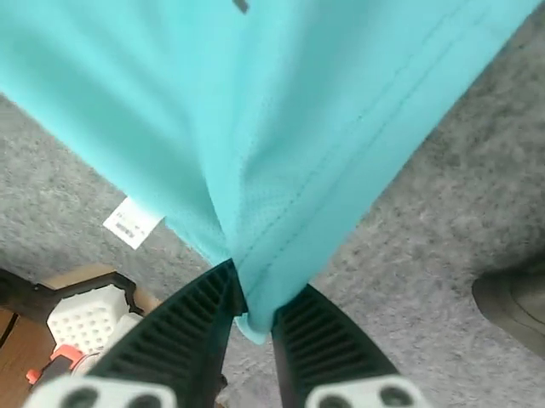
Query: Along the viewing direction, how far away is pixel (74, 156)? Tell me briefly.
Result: I'd estimate 19 cm.
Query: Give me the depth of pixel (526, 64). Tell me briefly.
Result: It's roughly 14 cm from the lens.
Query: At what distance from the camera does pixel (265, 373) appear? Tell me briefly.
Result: Pixel (265, 373) sits about 28 cm away.
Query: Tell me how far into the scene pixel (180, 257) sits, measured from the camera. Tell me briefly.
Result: Around 22 cm.
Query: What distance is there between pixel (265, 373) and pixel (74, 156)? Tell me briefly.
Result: Estimated: 19 cm.
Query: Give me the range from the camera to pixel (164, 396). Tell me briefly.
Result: The camera is 7 cm from pixel (164, 396).
